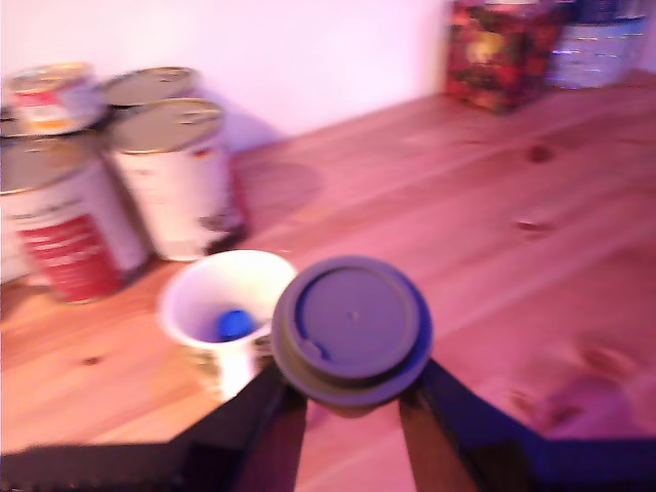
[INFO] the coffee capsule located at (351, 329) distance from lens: 9.5 cm
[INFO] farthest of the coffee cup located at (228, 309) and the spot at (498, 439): the coffee cup located at (228, 309)
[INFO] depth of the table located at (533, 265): 41.1 cm
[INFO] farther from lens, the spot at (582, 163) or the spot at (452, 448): the spot at (582, 163)
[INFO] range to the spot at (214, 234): 44.0 cm
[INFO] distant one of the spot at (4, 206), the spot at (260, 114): the spot at (260, 114)
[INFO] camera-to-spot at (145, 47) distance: 51.8 cm
